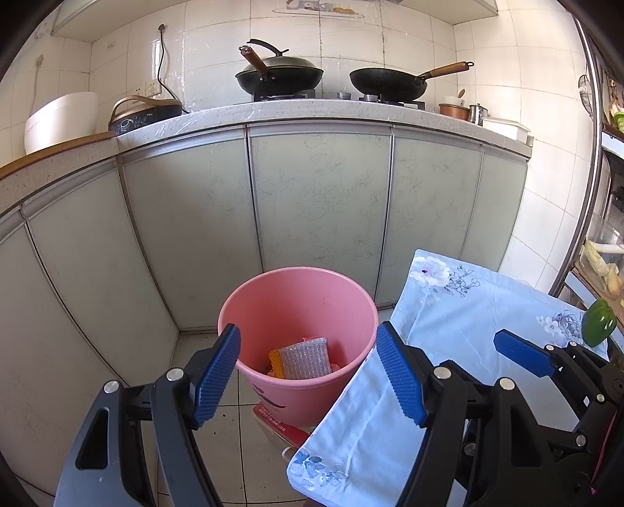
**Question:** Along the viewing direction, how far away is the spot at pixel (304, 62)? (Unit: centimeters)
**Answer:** Close to 61.7 centimeters.

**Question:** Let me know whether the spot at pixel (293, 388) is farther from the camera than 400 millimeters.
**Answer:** No

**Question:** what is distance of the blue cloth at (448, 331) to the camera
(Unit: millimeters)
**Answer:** It's roughly 295 millimeters from the lens.

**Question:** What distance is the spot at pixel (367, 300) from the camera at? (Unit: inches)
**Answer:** 13.6 inches or so.

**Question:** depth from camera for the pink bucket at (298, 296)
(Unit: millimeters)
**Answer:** I'd estimate 436 millimeters.

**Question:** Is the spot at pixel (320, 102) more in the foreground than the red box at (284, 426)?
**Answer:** No

